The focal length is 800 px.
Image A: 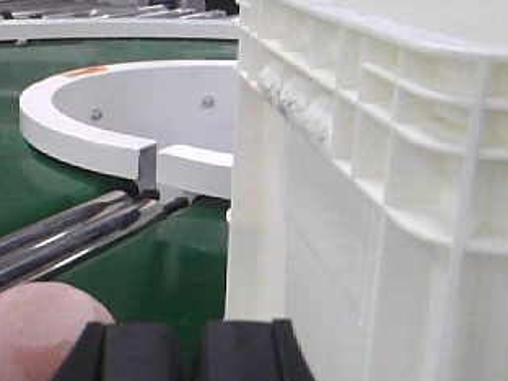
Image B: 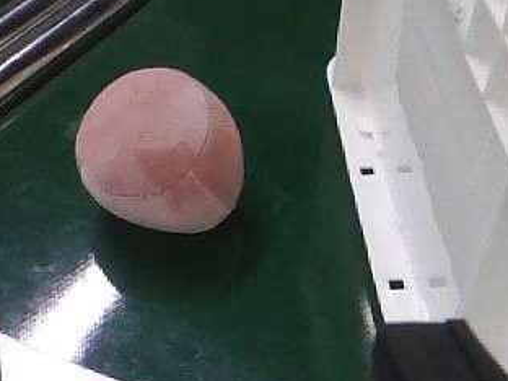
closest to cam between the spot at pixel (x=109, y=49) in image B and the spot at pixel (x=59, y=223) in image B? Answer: The spot at pixel (x=59, y=223) in image B.
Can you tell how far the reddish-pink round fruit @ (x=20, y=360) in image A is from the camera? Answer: Approx. 354 mm.
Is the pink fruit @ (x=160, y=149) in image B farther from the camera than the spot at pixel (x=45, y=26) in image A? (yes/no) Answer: No.
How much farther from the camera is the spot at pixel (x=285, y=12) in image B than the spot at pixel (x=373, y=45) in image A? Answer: 320 mm.
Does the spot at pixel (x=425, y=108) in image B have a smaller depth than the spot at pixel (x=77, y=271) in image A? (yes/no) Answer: Yes.
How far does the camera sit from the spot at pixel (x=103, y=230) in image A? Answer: Approx. 674 mm.
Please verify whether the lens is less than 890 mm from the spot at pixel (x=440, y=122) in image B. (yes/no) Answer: Yes.
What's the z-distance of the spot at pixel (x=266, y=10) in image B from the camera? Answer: Approx. 570 mm.
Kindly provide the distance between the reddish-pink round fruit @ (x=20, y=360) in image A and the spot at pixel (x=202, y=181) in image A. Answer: Approx. 401 mm.
